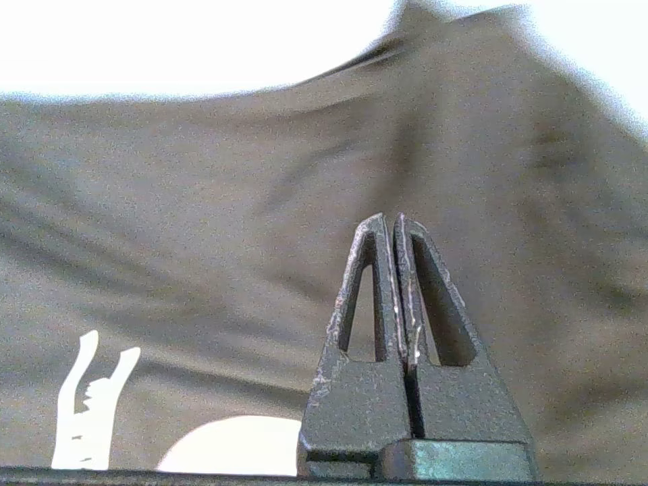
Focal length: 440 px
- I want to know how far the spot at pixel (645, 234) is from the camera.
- Around 16 cm.
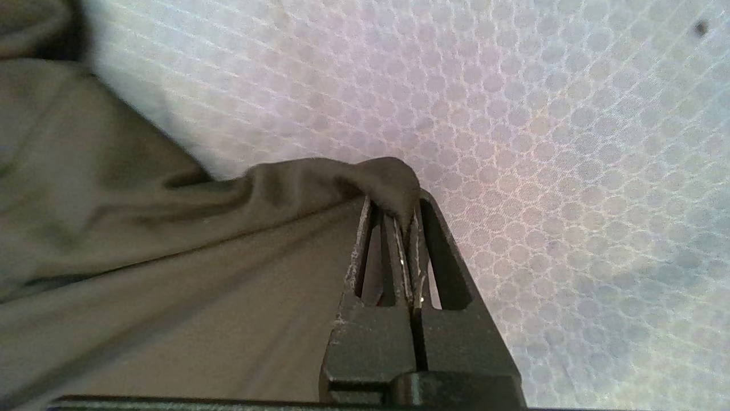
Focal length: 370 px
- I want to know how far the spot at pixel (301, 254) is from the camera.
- Around 15 cm.
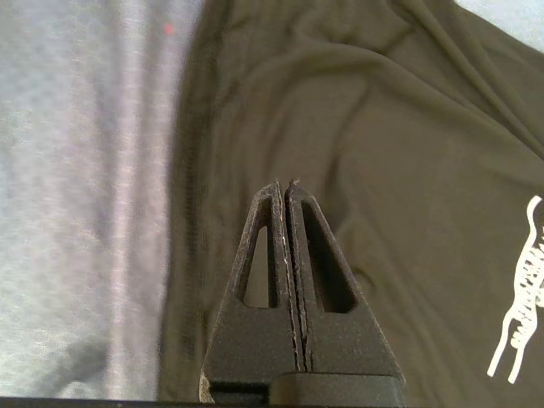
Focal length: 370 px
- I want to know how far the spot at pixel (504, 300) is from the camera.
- Around 31 cm.
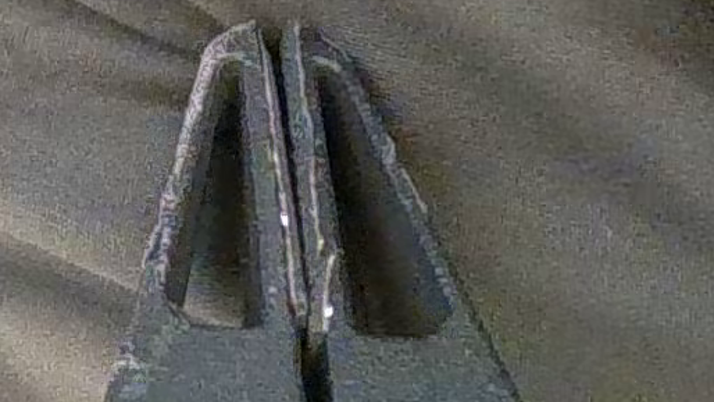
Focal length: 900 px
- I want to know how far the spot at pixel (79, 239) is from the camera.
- Around 12 cm.
